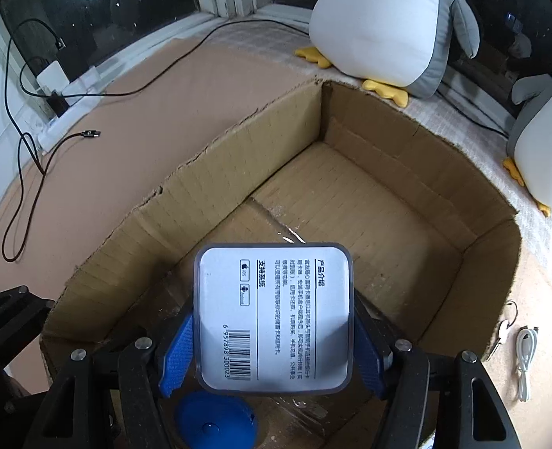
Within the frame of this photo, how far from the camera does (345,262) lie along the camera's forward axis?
10.0 cm

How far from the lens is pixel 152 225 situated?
0.392 feet

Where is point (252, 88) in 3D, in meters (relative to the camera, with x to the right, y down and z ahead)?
(-0.025, -0.150, 0.236)

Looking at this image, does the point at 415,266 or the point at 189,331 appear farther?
the point at 415,266

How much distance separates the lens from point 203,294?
0.096 m

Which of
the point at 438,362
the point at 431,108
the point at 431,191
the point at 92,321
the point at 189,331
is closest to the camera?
the point at 438,362

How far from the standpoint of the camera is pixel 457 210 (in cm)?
13.2

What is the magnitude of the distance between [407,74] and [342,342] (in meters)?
0.269

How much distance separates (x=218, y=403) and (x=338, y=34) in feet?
1.113

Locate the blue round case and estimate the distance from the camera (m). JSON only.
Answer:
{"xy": [217, 427], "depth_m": 0.095}

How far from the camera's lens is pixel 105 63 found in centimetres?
28.4

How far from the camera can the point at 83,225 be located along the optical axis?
178 mm

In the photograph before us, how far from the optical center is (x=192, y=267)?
155 mm

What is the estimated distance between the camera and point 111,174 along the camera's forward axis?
0.200m

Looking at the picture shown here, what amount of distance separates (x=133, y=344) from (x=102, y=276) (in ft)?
0.203

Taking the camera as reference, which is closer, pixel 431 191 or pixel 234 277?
pixel 234 277

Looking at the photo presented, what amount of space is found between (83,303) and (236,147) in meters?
0.131

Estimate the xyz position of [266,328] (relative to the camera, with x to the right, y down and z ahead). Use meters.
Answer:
(-0.004, 0.042, 0.092)

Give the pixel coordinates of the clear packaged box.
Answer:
(274, 313)
